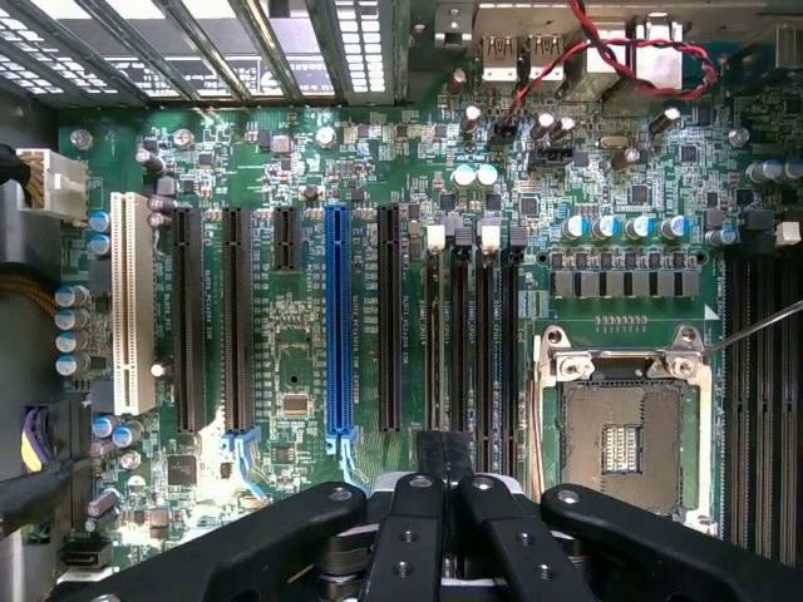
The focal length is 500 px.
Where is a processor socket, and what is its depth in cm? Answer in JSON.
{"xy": [621, 439], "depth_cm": 20.1}
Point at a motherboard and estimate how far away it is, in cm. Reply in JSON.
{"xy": [286, 343], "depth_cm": 20.0}
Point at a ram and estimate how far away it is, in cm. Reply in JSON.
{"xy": [458, 364], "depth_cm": 19.9}
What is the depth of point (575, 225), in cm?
19.5
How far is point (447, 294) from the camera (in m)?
0.200
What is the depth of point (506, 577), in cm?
7.6
